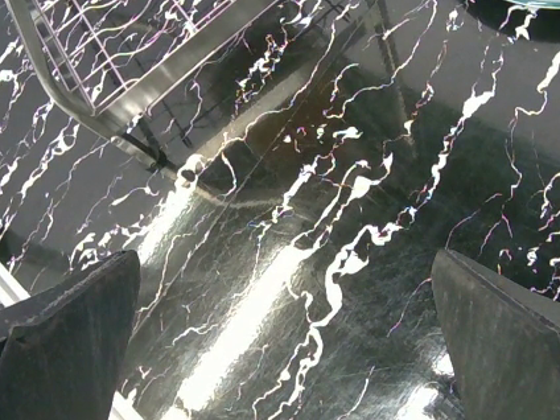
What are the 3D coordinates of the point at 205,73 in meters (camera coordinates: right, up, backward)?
(-0.072, 0.132, -0.499)

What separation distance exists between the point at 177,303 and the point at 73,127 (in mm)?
231

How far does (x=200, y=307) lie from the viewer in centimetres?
43.2

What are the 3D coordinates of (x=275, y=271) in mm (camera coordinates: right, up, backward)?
(-4, -49, -418)

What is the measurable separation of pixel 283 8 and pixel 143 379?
356 millimetres

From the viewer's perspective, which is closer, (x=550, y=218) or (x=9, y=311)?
(x=9, y=311)

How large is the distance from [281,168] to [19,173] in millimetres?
297

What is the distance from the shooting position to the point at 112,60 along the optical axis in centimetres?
54.5

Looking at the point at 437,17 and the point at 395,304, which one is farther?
the point at 437,17

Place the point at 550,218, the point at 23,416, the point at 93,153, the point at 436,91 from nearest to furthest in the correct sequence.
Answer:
the point at 23,416
the point at 550,218
the point at 436,91
the point at 93,153

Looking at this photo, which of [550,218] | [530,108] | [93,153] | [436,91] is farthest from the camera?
[93,153]

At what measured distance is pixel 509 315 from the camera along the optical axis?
0.10 m

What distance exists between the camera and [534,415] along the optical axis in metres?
0.09

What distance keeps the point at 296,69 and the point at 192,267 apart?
19.8 centimetres

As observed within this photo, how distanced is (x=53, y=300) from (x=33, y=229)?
0.46 meters

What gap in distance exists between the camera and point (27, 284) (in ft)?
1.65

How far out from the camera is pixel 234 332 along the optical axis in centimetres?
41.6

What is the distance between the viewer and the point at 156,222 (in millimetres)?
470

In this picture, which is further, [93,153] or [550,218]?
[93,153]

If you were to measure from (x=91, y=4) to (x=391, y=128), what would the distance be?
38.5 cm

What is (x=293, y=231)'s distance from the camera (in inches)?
16.58

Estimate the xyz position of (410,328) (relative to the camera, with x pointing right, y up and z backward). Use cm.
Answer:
(9.3, -8.4, -37.0)

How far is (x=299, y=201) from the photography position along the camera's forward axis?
427 millimetres
